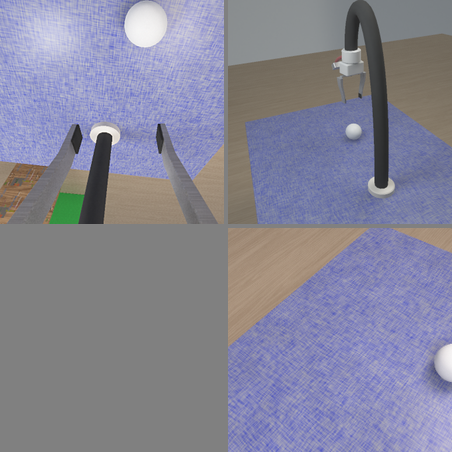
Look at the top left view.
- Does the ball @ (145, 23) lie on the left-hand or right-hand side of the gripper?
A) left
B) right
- B
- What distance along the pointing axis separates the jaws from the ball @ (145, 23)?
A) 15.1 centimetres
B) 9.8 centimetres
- A
